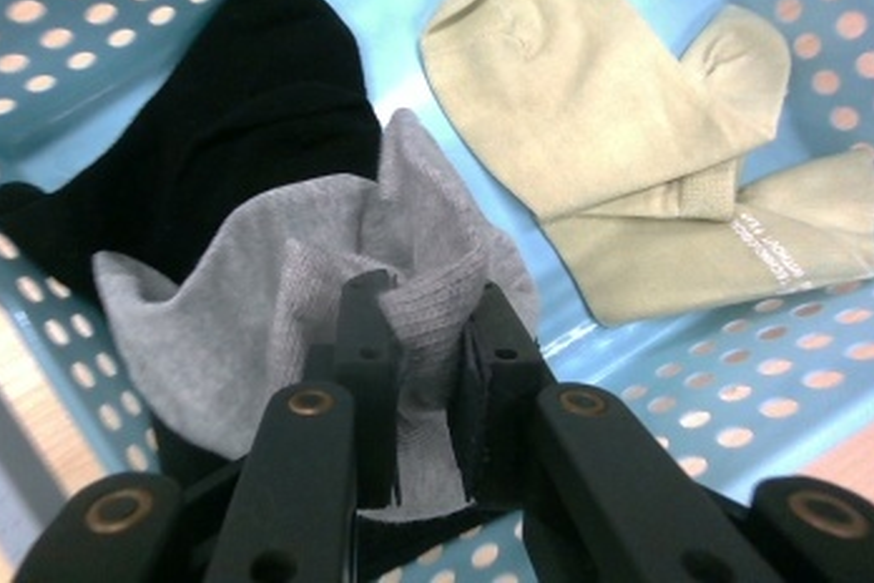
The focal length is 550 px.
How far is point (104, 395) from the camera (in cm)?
16.8
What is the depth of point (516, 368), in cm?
7.7
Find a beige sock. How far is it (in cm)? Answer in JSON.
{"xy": [583, 116], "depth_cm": 20.1}
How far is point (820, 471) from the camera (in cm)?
22.5
